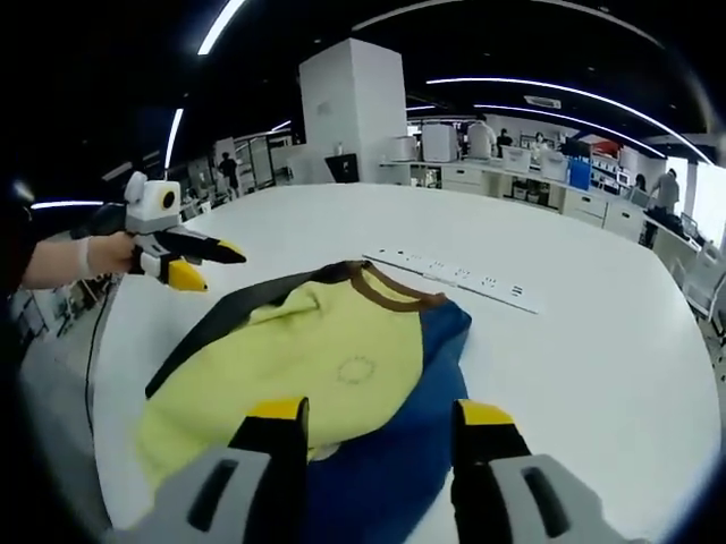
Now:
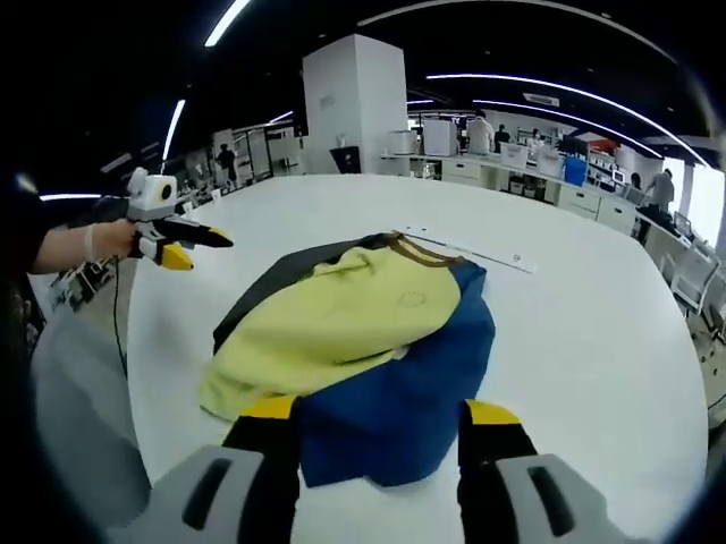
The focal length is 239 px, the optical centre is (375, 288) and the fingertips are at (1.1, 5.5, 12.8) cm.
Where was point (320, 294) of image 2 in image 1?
[255, 348]
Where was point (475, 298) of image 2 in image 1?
[449, 367]
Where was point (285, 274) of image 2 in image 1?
[224, 320]
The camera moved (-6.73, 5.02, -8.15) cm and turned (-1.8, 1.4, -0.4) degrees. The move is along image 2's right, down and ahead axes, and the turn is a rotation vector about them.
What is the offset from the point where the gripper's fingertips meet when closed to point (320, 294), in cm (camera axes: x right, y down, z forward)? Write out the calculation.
In image 1: (255, 348)
Lens distortion: too large to triangulate
Estimated depth ≈ 30.9 cm
Right of the camera ≈ -7.3 cm
Down from the camera ≈ 0.8 cm
From the fingertips = (right, down, depth) - fingertips = (-7.3, 0.8, 30.9) - (1.1, 5.5, 12.8) = (-8.4, -4.7, 18.1) cm
Between the fingers? no
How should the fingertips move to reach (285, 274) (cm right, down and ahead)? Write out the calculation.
In image 1: (224, 320)
Lens distortion: too large to triangulate
Estimated depth ≈ 33.5 cm
Right of the camera ≈ -13.3 cm
Down from the camera ≈ -2.0 cm
From the fingertips = (right, down, depth) - fingertips = (-13.3, -2.0, 33.5) - (1.1, 5.5, 12.8) = (-14.4, -7.5, 20.7) cm
Between the fingers? no
